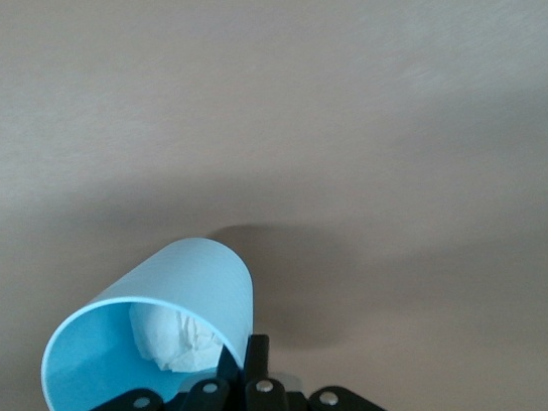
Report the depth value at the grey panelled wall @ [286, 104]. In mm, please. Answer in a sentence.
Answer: I can't spot any grey panelled wall.
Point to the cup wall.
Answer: [175, 294]
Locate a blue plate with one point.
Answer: There isn't a blue plate in this view.
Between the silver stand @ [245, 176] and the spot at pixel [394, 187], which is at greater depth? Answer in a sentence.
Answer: I can't answer that: there isn't a silver stand in the photo.
